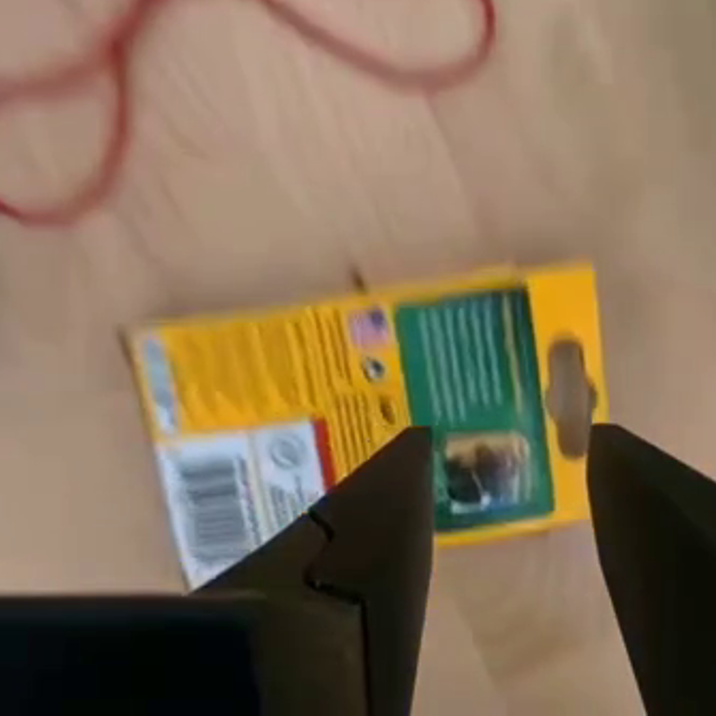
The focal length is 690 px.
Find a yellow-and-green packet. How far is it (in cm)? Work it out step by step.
Position in the image: (375, 417)
Edge pixels: (159, 457), (605, 387)
Span in the image = √((605 − 159)² + (457 − 387)²) = 451 px
Physical span ≈ 11.9 cm
Distance from the camera = focal length × physical span ÷ span in the image = 690 × 11.9 ÷ 451 = 18.2 cm
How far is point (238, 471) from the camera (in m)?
0.181
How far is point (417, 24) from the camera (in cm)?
17.2
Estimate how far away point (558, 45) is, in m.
0.176
